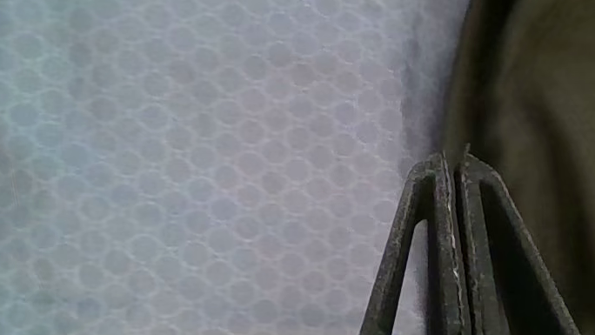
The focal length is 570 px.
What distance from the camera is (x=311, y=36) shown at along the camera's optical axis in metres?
0.172

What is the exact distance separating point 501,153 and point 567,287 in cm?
4.7

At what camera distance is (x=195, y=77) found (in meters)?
0.170

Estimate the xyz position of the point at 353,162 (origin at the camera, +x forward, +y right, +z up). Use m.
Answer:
(0.169, 0.017, 0.002)

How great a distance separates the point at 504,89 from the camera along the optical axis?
0.162 meters

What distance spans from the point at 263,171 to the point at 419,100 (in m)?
0.051

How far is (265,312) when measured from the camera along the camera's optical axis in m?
0.164

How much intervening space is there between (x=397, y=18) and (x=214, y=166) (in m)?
0.070

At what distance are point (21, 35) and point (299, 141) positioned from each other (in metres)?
0.080

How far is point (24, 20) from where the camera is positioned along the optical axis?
0.561 ft

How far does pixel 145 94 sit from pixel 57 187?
0.034 meters

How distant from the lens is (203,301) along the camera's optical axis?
16.4 cm

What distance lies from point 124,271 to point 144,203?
19 millimetres

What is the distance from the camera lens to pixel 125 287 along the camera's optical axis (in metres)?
0.165

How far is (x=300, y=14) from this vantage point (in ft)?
0.565

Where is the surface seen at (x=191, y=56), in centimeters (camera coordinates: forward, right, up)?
(17.1, -2.9, 3.1)

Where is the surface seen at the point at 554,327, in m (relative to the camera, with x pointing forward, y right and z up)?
(0.081, 0.039, -0.025)

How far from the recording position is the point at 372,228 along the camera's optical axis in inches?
6.62
